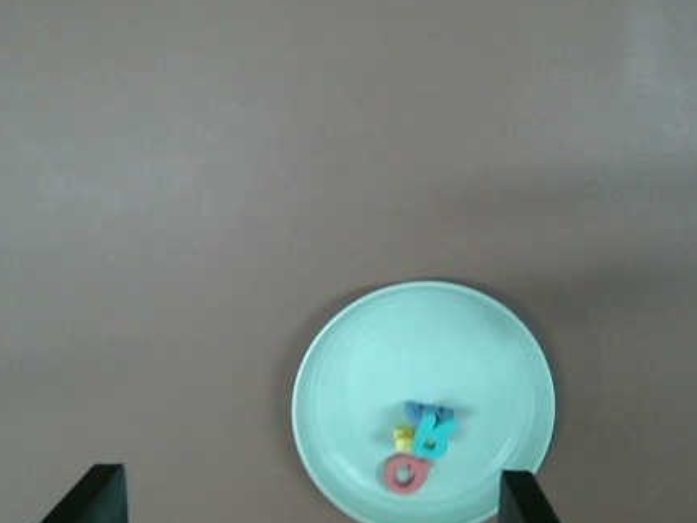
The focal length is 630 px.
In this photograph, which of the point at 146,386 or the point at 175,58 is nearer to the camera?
the point at 175,58

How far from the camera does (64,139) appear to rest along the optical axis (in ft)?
1.590

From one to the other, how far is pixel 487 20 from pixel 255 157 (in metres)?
0.202

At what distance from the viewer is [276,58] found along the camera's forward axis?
476mm

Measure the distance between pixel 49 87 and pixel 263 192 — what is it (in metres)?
0.180

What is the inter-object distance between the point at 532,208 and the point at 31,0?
0.410m

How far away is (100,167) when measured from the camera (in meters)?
0.487

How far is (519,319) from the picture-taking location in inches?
19.61

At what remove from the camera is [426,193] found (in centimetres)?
48.7

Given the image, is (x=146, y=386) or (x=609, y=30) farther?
(x=146, y=386)

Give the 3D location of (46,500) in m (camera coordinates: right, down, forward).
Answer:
(-0.249, 0.197, 0.520)

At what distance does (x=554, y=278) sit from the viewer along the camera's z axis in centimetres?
49.4

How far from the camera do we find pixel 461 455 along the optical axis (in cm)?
50.6

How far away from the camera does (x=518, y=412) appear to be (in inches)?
19.66

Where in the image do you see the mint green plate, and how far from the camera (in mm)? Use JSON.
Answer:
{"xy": [384, 355], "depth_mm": 498}

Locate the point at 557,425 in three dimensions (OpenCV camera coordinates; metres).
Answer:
(0.169, 0.133, 0.508)

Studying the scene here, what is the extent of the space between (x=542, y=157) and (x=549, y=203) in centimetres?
3.5
